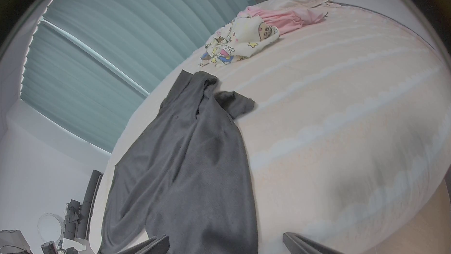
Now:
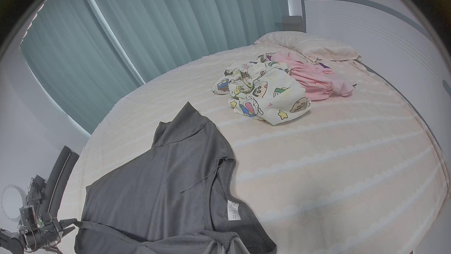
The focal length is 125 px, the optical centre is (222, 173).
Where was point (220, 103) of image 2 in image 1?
[206, 68]
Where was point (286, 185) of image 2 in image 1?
[267, 82]
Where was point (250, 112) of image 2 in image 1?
[226, 57]
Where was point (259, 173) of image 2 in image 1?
[240, 86]
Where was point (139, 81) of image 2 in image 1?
[145, 94]
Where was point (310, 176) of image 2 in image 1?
[291, 68]
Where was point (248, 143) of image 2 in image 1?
[229, 75]
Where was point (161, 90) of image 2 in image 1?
[162, 88]
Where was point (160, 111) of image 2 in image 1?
[162, 99]
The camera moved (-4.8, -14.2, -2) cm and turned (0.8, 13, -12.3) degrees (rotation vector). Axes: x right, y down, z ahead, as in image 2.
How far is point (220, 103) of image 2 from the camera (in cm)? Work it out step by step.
Match in image 1: (206, 68)
Lens distortion: too large to triangulate
Estimated depth ~ 35.4 cm
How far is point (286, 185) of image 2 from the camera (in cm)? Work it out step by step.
Match in image 1: (267, 82)
Lens distortion: too large to triangulate
Estimated depth ~ 19.4 cm
